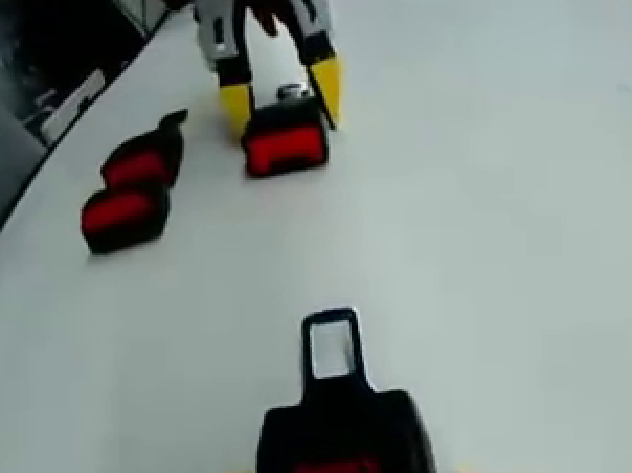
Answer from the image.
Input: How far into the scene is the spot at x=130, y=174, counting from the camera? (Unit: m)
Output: 0.279 m
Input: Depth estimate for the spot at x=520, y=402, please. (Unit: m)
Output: 0.134 m
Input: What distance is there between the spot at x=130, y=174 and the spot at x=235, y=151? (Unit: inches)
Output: 3.2 in
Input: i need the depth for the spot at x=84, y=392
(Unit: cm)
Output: 17.3 cm
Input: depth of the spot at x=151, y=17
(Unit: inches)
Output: 44.0 in
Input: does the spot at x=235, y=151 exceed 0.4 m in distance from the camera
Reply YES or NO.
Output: NO
